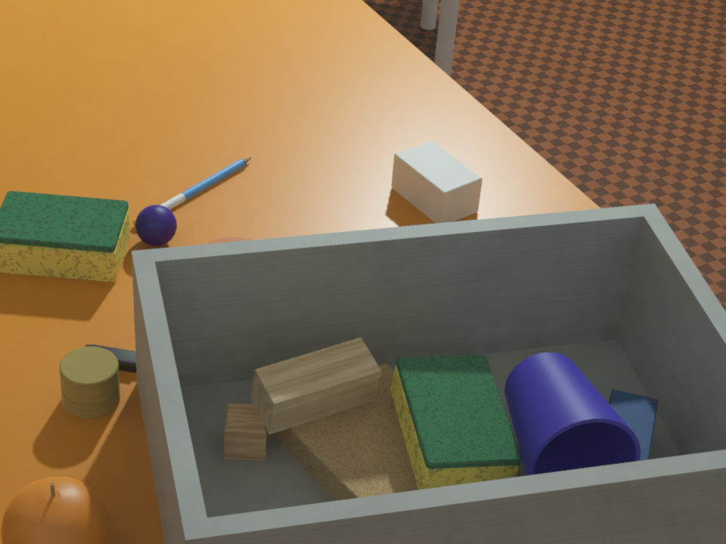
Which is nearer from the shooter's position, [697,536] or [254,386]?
[697,536]

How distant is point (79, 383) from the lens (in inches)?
39.97

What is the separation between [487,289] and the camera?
1.074 meters

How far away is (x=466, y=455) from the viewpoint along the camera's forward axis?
0.947 meters

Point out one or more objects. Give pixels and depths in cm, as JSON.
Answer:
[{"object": "cube", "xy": [244, 433], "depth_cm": 99.3}, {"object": "sponge", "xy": [63, 236], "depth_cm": 114.0}]

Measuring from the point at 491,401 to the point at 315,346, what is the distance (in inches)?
5.86

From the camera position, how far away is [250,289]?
102.2cm

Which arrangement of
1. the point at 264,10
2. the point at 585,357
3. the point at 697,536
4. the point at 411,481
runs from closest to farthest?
the point at 697,536 < the point at 411,481 < the point at 585,357 < the point at 264,10

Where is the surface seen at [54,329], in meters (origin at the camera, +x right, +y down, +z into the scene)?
(-0.232, 0.043, 1.109)

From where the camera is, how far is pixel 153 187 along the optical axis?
4.139 ft

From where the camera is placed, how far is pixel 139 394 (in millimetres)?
1053

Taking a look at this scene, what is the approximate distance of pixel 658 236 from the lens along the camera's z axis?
1.046 meters

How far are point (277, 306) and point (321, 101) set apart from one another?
1.300 feet

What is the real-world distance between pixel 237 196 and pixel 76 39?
306 mm

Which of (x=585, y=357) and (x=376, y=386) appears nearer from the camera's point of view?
(x=376, y=386)

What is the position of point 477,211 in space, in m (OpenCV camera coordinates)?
(0.098, -0.052, 1.261)

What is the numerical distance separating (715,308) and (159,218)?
0.445 meters

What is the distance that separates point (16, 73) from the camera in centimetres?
139.2
